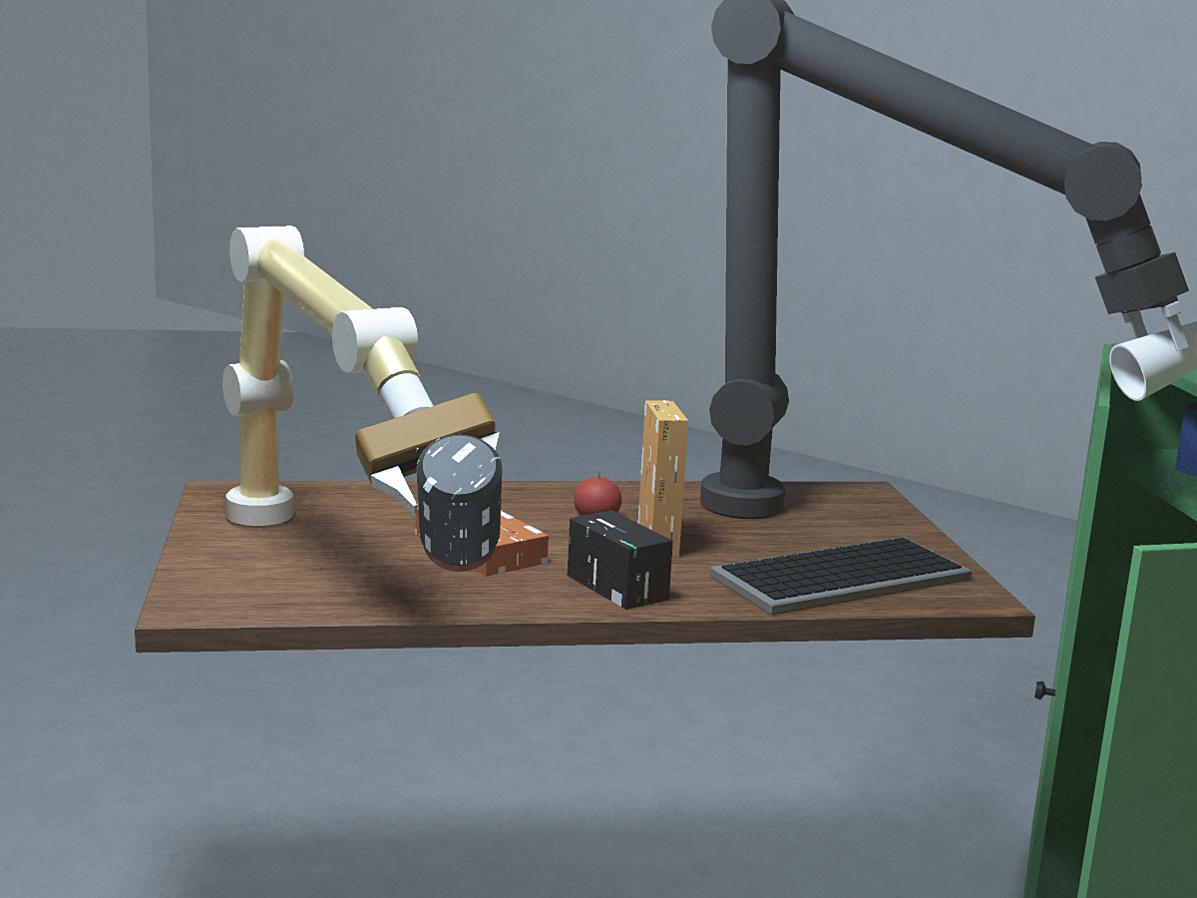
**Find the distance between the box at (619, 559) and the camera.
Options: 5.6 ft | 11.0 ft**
5.6 ft

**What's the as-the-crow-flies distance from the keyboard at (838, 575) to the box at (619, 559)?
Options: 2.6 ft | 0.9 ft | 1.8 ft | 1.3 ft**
0.9 ft

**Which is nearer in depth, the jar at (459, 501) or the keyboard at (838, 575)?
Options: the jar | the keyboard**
the jar

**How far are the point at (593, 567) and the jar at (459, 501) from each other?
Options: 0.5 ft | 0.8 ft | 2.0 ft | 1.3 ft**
1.3 ft

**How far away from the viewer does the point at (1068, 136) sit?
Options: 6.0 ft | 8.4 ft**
6.0 ft

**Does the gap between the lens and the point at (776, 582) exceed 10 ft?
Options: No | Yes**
No

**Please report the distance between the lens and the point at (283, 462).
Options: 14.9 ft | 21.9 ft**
14.9 ft

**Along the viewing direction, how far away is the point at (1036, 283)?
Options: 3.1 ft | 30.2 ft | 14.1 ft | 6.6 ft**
14.1 ft

